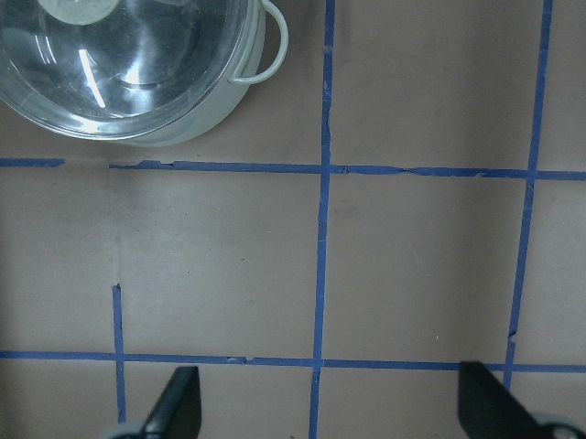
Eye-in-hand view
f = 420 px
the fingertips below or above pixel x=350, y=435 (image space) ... Above
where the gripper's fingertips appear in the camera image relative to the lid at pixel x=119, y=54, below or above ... Below
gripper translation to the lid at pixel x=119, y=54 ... Left by 18.7 cm, then up by 19.8 cm, then forward by 27.8 cm
